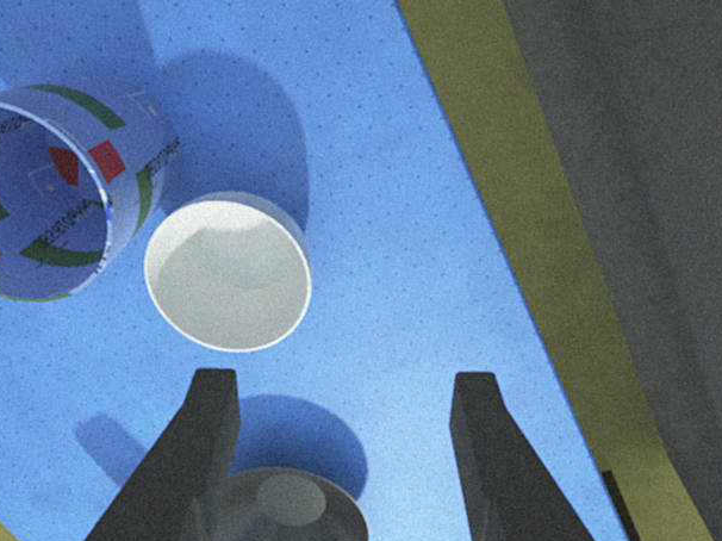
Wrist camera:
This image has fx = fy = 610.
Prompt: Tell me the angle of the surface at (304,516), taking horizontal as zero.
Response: 0°.

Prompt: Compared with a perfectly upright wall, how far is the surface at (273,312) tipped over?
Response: 23°.

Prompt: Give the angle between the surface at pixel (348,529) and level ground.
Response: 41°.

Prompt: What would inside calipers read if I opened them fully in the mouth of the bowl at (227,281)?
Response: 9.7 centimeters.

